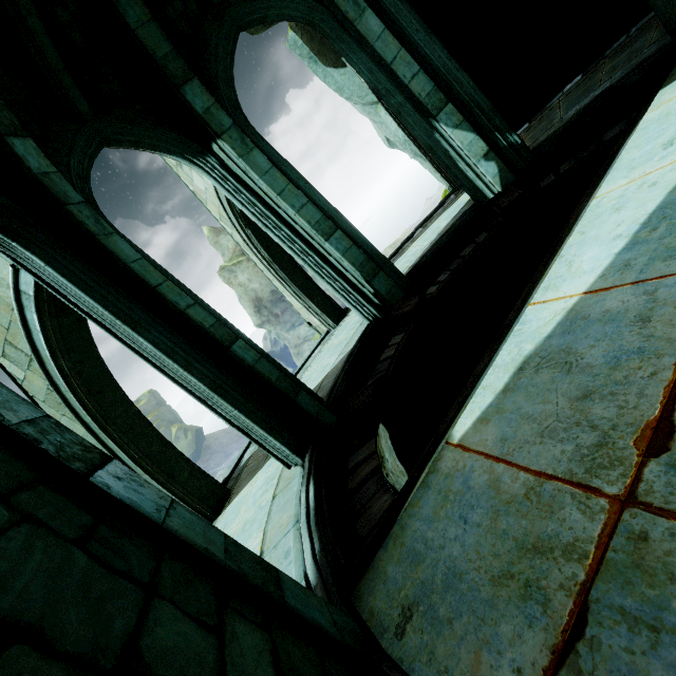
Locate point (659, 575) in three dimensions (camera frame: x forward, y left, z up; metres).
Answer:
(1.35, -1.29, -0.95)

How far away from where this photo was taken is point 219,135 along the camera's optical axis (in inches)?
237

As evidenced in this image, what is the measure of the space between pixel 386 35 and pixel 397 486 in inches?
291

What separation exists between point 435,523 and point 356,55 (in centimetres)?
779

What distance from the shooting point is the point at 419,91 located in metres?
6.32

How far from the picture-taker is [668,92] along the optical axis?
414 centimetres

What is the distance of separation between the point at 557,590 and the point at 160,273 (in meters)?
5.12

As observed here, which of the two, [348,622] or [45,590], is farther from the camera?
[348,622]

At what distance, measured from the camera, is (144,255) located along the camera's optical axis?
5129mm

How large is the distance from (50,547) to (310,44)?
37.9 ft

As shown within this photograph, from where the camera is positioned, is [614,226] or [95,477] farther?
[614,226]

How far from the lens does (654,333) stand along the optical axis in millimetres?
2088

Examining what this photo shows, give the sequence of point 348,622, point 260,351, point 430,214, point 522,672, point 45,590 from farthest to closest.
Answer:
point 430,214
point 260,351
point 348,622
point 522,672
point 45,590

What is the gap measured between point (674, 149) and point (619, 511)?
362 centimetres

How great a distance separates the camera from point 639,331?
2.18m

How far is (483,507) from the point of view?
218cm

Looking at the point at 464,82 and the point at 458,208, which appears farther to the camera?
the point at 458,208

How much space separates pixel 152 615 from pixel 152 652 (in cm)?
15

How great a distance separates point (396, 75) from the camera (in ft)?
20.8

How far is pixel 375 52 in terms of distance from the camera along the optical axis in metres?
6.21

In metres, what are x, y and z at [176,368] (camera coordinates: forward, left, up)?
(4.48, 2.14, -0.40)

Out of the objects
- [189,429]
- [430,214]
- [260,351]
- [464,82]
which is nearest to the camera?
[260,351]

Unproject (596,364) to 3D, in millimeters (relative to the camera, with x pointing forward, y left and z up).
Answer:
(2258, -1725, -180)
